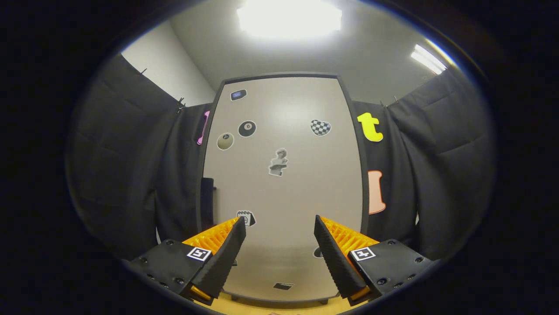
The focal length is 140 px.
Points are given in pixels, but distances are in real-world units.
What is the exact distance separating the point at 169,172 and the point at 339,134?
1.060 meters

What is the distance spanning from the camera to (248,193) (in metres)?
0.261

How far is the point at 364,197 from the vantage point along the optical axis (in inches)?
9.29

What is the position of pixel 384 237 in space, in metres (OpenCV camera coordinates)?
(0.650, 0.544, 0.557)

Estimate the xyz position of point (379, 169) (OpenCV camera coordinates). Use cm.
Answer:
(66.7, 6.1, 76.1)

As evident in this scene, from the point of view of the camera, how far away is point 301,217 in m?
0.241

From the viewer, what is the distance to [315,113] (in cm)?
29.8

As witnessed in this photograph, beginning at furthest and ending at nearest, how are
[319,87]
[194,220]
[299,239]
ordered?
[194,220], [319,87], [299,239]

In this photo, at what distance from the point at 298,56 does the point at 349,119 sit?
149.5 centimetres

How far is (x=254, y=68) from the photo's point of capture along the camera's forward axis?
136.6cm

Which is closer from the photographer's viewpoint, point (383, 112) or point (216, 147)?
point (216, 147)

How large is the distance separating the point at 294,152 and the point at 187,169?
0.847m

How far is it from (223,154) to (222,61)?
5.928 ft

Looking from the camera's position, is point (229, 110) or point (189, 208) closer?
point (229, 110)

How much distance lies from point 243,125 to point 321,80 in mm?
269

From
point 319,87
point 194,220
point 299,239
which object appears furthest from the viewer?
point 194,220

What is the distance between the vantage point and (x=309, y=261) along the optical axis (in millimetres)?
208

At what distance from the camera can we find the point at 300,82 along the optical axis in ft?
1.082

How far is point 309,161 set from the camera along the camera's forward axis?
10.62 inches

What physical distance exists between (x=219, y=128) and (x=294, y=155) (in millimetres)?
191

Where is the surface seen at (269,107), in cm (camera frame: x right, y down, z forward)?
(-2.6, -14.7, 31.3)

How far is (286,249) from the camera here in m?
0.222

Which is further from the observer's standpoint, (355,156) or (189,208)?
(189,208)
